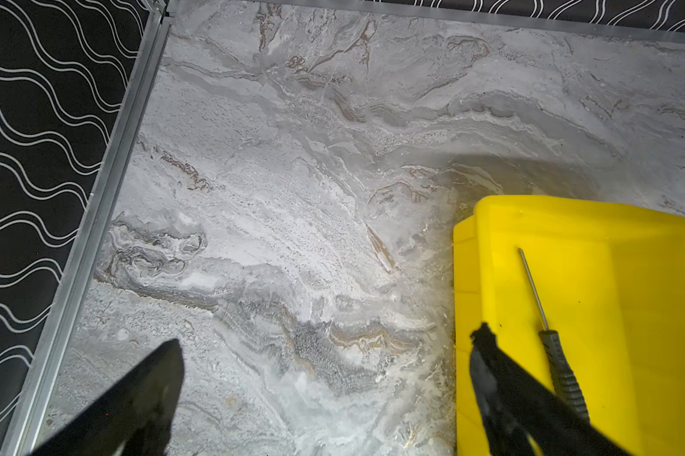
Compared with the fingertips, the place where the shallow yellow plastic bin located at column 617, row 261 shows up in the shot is higher.
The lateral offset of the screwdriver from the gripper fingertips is 211 mm to the right.
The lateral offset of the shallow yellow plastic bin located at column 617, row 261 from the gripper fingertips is 291 mm to the right.
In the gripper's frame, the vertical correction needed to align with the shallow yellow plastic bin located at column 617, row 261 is 105 mm down.
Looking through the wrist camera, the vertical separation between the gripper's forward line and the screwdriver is 176 mm down.
